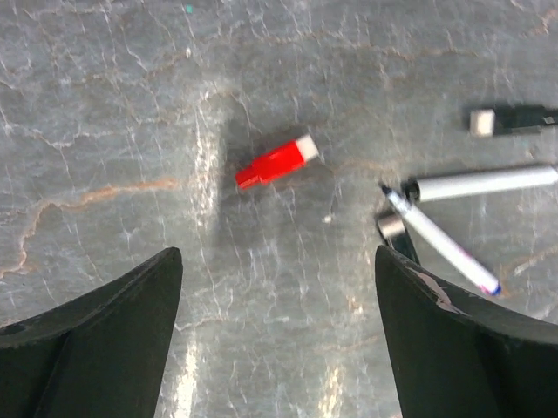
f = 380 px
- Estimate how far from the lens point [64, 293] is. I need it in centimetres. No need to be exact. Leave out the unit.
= 21
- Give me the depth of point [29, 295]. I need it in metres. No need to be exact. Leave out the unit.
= 0.21
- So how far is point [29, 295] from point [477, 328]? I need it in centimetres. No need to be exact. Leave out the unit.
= 23
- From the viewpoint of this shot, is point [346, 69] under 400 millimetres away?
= Yep
